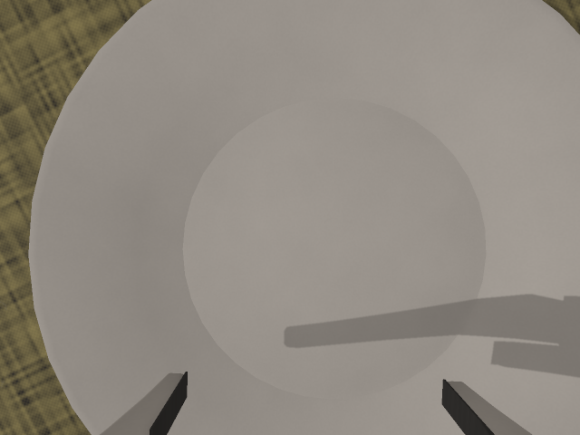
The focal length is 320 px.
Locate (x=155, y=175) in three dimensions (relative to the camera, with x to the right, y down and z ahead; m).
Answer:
(-0.051, -0.016, 0.121)

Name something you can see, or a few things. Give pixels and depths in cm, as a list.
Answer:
- plate [318,217]: 12.6 cm

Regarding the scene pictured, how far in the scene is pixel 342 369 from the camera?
0.422 ft

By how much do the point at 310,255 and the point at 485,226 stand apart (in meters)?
0.070

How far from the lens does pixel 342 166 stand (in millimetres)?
125

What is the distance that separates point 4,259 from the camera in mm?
133

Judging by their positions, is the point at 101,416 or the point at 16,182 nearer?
the point at 101,416

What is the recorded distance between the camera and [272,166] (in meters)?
0.125

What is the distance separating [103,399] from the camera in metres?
0.113

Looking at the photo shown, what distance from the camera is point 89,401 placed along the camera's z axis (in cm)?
11.1

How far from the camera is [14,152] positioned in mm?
131

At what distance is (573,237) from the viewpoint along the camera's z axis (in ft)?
0.374

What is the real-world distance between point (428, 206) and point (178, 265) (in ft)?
0.332

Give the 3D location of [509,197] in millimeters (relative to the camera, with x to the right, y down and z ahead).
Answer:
(83, -8, 121)

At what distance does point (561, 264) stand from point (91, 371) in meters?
0.173

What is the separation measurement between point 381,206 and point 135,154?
9.5 cm

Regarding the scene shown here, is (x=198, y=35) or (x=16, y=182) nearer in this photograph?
(x=198, y=35)
